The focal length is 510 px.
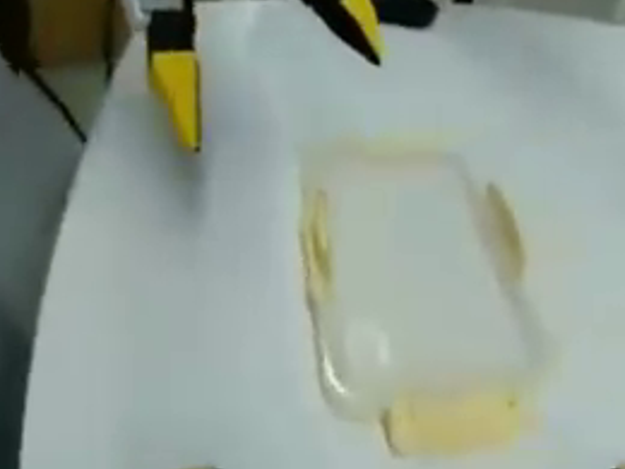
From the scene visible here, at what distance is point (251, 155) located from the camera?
32.5cm

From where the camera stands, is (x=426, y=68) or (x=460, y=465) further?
(x=426, y=68)

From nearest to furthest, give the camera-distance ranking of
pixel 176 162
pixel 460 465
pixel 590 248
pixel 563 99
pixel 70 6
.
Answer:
1. pixel 460 465
2. pixel 590 248
3. pixel 176 162
4. pixel 563 99
5. pixel 70 6

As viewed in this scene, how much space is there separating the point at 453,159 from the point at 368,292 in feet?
0.42

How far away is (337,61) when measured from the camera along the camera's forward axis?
0.42 m

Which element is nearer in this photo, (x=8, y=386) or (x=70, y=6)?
(x=8, y=386)

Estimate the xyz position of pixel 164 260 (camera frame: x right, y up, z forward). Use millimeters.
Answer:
(-79, -14, 263)

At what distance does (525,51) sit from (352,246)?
0.34m

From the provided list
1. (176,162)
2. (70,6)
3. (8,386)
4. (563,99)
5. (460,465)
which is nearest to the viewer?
(460,465)

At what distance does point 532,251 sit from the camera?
10.79 inches

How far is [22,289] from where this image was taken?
0.833ft

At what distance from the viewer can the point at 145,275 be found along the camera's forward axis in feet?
0.84

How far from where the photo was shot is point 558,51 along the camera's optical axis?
1.581 ft

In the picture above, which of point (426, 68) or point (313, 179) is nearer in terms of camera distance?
point (313, 179)

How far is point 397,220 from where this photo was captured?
28.8 cm

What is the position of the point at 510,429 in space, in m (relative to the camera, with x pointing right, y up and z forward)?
(0.084, -0.087, 0.200)

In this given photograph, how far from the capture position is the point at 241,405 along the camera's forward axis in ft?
0.69

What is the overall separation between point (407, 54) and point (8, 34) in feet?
6.50

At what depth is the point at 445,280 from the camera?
258 mm

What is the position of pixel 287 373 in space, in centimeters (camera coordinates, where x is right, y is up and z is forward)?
(-1.2, -6.2, 22.1)

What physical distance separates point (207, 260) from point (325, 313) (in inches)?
2.73

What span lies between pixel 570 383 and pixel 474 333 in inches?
2.15

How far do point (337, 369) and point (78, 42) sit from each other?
205.0 centimetres
